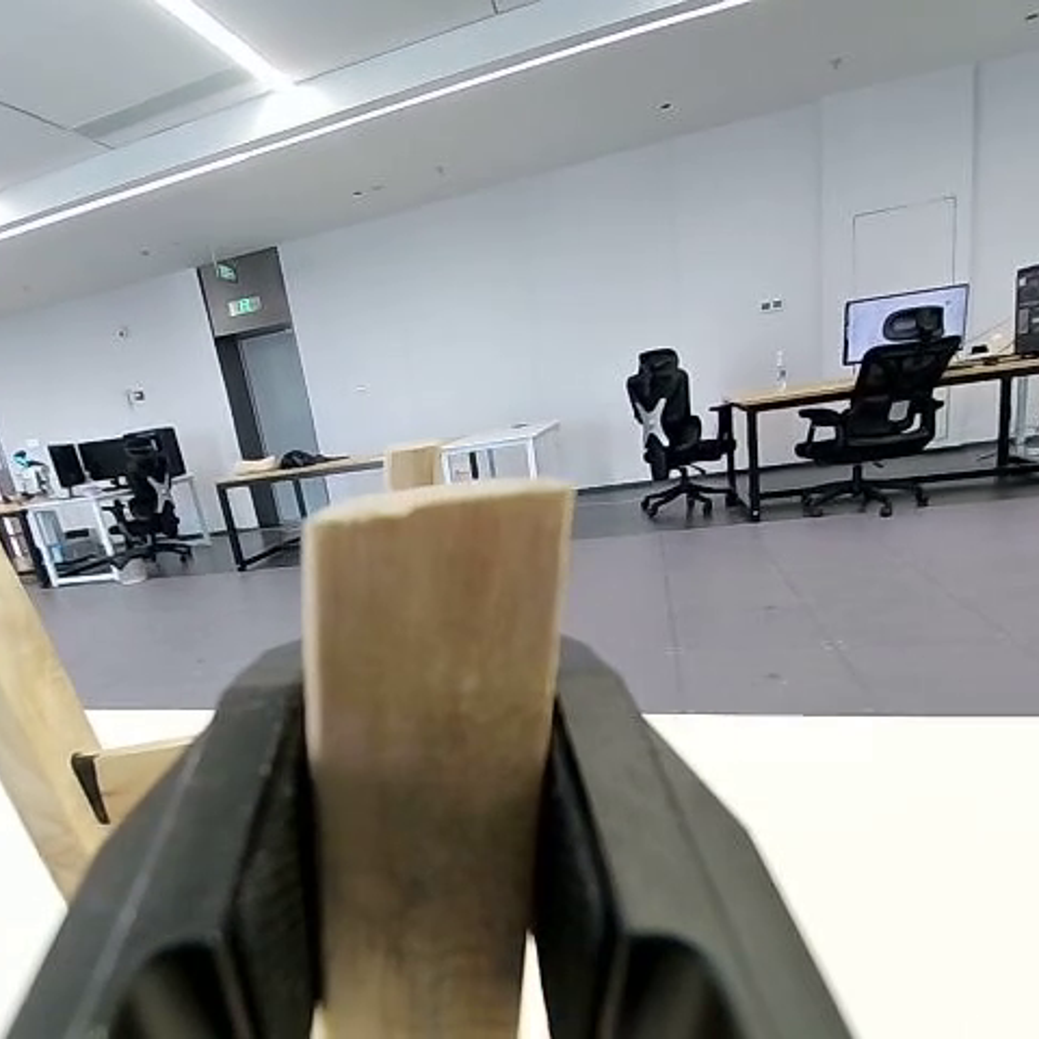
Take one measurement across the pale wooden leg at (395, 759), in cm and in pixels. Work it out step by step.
True span: about 2.3 cm
Opposite edges: (310, 759), (544, 759)
Span in pixels = 544 - 310 = 234 px
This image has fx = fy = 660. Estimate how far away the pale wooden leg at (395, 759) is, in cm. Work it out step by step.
Distance = focal length * true span / span in pixels = 660 * 2.3 / 234 = 6.5 cm
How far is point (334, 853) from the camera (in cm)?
6.8
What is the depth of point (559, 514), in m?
0.062
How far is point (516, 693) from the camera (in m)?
0.065
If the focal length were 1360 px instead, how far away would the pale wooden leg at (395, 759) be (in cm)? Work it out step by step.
Distance = focal length * true span / span in pixels = 1360 * 2.3 / 234 = 13.4 cm
